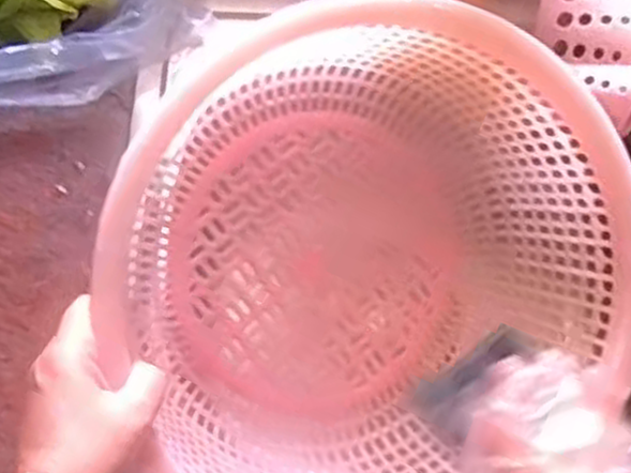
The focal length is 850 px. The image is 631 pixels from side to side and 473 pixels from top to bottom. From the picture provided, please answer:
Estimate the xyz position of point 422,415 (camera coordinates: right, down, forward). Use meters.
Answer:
(0.069, 0.121, 0.610)

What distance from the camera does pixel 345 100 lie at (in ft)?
1.855

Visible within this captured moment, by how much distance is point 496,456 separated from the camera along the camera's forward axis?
1.568 ft

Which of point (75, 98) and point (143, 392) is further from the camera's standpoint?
point (75, 98)

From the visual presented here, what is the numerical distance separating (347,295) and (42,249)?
0.211 meters

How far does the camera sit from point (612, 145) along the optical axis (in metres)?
0.520

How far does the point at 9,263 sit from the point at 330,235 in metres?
0.220

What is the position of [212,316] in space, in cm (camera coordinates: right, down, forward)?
(-6.8, 5.2, 56.2)

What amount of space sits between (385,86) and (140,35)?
0.174m

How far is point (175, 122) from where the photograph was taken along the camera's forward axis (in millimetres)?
425

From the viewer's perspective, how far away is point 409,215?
59.5cm

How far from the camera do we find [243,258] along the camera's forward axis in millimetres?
566

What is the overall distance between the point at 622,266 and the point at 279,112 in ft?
0.732

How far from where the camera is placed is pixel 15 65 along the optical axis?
1.862ft

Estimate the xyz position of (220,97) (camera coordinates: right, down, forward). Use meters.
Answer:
(-0.061, -0.088, 0.532)

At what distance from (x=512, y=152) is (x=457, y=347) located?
15.2 cm

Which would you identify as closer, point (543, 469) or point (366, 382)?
point (543, 469)

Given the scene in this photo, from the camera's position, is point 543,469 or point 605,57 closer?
point 543,469

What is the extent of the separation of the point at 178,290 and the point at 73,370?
148 millimetres

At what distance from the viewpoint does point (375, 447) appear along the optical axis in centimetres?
58.9

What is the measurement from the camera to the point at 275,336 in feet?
1.905
